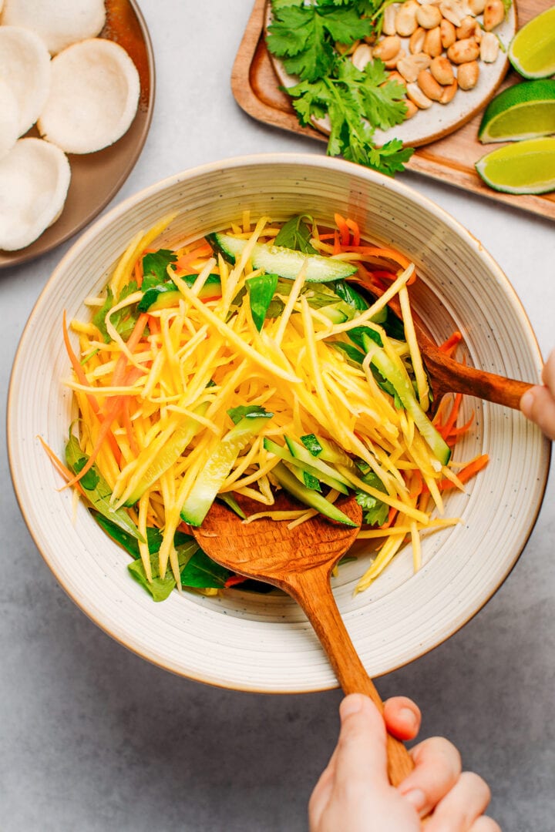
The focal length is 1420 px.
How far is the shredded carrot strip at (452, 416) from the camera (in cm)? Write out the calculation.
Opposite edges: (456, 394), (445, 441)
Actual size parallel to the image plane ≈ 2.5 cm
Size in the image = √((456 - 445)² + (441 - 394)²) = 48 px
Distance from the camera = focal length · actual size / size in the image = 1420 · 2.5 / 48 = 74.0 cm
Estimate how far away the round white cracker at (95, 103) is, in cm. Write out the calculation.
Opposite edges: (89, 39), (88, 153)
Actual size parallel to the image plane ≈ 6.5 cm
Size in the image = √((89 - 88)² + (153 - 39)²) = 114 px
Distance from the camera = focal length · actual size / size in the image = 1420 · 6.5 / 114 = 81.0 cm
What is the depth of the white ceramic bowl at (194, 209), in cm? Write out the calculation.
Opposite edges: (6, 449), (550, 449)
Actual size parallel to the image plane ≈ 27.3 cm
Size in the image = 550 - 6 = 544 px
Distance from the camera = focal length · actual size / size in the image = 1420 · 27.3 / 544 = 71.3 cm
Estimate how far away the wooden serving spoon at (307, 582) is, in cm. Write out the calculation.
Opposite edges: (207, 512), (412, 766)
Actual size parallel to the image plane ≈ 16.6 cm
Size in the image = √((412 - 207)² + (766 - 512)²) = 326 px
Distance from the camera = focal length · actual size / size in the image = 1420 · 16.6 / 326 = 72.3 cm
